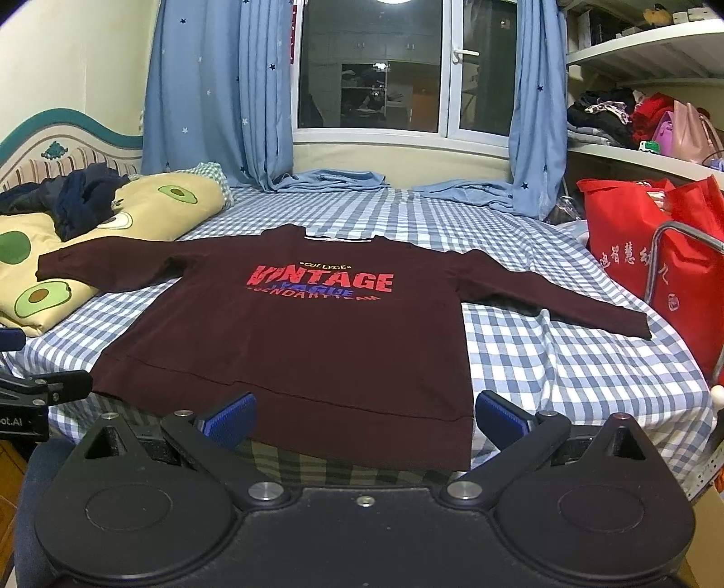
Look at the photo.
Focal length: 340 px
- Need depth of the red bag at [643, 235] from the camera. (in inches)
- about 21.8 inches
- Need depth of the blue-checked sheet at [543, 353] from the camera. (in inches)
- about 17.4 inches
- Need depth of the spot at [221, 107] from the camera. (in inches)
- about 54.5 inches
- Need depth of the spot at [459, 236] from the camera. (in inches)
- about 37.0 inches
